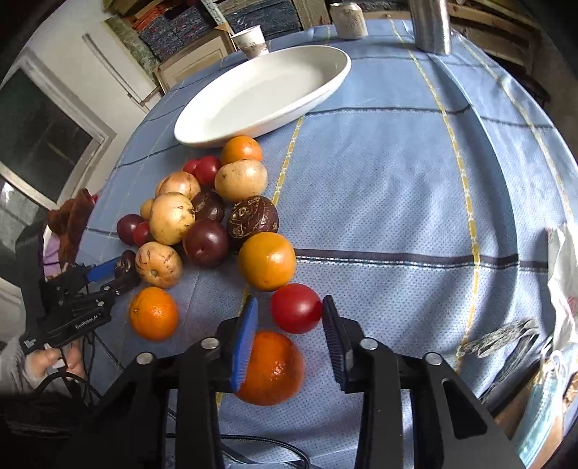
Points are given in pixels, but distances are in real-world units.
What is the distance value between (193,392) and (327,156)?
0.19 metres

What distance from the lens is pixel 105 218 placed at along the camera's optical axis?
0.32 metres

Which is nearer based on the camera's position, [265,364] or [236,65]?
[265,364]

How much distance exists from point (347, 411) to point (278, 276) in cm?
9.5

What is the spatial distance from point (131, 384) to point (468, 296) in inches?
6.74

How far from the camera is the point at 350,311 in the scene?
130 mm

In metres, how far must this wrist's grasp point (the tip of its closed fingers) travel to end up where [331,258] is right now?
0.04

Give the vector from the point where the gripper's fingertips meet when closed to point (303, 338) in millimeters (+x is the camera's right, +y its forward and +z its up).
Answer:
(7, 4, -22)

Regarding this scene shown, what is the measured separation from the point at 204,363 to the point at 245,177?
0.13 meters

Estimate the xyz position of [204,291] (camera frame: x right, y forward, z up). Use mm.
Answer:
(-72, 173, -38)

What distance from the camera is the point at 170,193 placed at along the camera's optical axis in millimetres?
161

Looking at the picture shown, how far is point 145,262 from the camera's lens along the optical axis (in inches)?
6.22

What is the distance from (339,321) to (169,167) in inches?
12.24

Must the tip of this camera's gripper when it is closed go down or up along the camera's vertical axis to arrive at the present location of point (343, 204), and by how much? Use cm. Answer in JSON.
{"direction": "up", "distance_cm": 6.7}

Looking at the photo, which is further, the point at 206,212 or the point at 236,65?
the point at 236,65

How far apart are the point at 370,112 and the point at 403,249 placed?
0.15 metres

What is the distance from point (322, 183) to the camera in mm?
173

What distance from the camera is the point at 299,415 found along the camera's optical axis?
4.42 inches

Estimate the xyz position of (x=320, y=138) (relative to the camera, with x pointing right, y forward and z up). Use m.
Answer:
(0.029, 0.194, 0.103)

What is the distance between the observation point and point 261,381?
0.317 ft

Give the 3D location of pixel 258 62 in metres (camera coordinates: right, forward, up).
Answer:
(-0.056, 0.288, 0.320)

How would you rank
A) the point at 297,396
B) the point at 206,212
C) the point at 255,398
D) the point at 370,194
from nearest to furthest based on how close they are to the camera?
the point at 255,398
the point at 297,396
the point at 370,194
the point at 206,212

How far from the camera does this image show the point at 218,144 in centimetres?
20.5

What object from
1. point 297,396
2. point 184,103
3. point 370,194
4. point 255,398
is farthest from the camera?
point 184,103

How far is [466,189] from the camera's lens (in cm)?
12.7

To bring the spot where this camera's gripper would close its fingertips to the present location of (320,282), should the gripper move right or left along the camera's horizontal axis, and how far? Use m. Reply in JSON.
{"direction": "right", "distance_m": 0.018}

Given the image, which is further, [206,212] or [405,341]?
[206,212]
